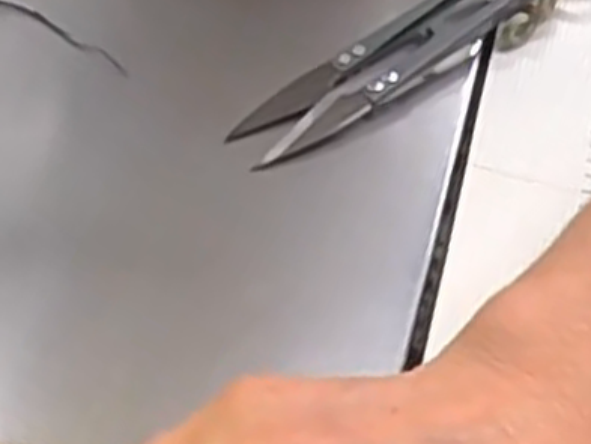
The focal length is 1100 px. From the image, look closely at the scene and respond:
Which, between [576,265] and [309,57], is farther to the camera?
[309,57]

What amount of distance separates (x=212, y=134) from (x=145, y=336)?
60mm

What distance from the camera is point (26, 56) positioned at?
320mm

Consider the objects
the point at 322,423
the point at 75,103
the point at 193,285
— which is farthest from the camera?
the point at 75,103

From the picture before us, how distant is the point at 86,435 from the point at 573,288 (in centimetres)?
11.5

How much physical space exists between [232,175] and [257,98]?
0.028 m

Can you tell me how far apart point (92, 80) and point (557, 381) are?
0.163 meters

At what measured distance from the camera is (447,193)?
0.944 feet

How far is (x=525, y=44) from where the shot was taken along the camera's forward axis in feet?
1.023

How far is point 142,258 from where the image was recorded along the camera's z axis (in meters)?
0.284

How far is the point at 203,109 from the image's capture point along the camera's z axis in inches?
11.98

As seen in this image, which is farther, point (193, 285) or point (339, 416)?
point (193, 285)

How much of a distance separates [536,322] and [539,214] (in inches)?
2.47

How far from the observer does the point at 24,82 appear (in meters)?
0.317

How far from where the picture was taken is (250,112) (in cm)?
30.3

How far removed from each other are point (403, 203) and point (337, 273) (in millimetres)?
26

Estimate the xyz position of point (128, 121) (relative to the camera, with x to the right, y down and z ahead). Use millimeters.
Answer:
(-45, -28, 305)

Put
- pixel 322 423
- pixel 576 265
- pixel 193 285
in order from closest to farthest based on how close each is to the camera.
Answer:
pixel 322 423 < pixel 576 265 < pixel 193 285

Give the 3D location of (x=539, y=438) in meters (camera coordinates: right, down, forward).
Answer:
(0.046, 0.041, 0.205)

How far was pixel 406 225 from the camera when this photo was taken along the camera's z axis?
28.4 cm

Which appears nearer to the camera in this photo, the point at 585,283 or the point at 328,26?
the point at 585,283

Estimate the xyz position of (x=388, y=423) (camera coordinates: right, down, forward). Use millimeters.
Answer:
(18, 38, 208)

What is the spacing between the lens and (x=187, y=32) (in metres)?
0.320
